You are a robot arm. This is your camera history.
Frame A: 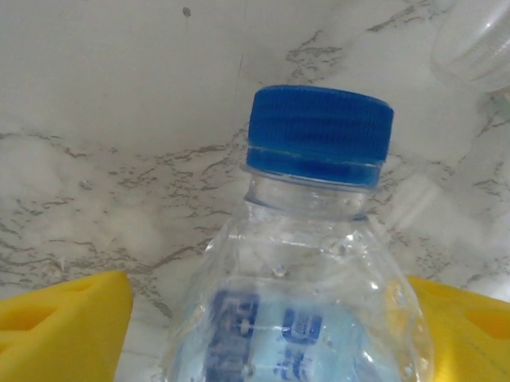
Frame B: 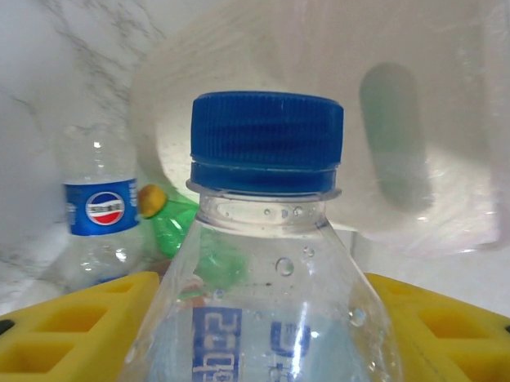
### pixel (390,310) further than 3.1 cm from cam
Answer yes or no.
yes

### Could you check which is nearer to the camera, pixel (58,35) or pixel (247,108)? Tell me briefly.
Pixel (247,108), I think.

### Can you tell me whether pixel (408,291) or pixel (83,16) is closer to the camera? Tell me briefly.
Should be pixel (408,291).

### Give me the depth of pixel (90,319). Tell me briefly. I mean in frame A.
7.4 cm or so.

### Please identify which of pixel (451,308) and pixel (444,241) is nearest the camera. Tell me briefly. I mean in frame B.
That's pixel (451,308).

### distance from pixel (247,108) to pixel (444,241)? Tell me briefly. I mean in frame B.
Estimated: 16.2 cm.

